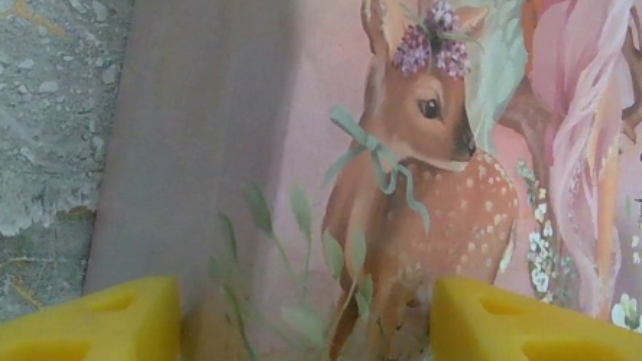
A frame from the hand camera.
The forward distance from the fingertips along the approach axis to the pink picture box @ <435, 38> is 2.2 cm.
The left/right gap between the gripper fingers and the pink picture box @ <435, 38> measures 2.2 cm right.
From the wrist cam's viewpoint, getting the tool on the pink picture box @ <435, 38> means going up.
